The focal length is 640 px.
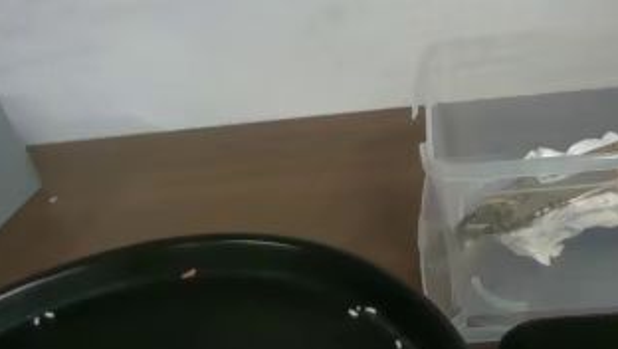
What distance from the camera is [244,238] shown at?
1.406 ft

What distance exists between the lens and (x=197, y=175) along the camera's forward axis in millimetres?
576

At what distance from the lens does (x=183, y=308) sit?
405mm

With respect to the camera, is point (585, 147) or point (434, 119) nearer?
point (434, 119)

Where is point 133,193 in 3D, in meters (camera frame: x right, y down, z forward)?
(-0.145, 0.016, 0.568)

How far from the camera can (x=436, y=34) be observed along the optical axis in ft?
1.911

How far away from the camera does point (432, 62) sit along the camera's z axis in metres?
0.429

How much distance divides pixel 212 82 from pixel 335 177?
18.9cm

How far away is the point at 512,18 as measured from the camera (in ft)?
1.847

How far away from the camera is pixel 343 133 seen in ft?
1.952

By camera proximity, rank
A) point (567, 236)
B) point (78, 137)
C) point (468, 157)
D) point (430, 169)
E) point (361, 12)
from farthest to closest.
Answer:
point (78, 137), point (361, 12), point (468, 157), point (567, 236), point (430, 169)

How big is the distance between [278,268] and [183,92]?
297 mm

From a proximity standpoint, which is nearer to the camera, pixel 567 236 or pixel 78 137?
pixel 567 236

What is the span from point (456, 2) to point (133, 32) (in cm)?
30.3

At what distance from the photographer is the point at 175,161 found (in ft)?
2.000

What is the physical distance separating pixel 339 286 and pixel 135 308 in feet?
0.424

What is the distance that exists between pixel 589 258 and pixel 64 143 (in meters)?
0.539

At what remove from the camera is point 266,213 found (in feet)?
1.632

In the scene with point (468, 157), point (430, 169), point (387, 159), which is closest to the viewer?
point (430, 169)

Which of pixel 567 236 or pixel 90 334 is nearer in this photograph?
pixel 567 236

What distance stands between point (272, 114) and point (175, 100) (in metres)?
0.097

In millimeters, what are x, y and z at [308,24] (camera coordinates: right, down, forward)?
(1, -138, 600)

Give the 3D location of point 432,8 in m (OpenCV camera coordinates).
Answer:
(0.113, -0.149, 0.572)
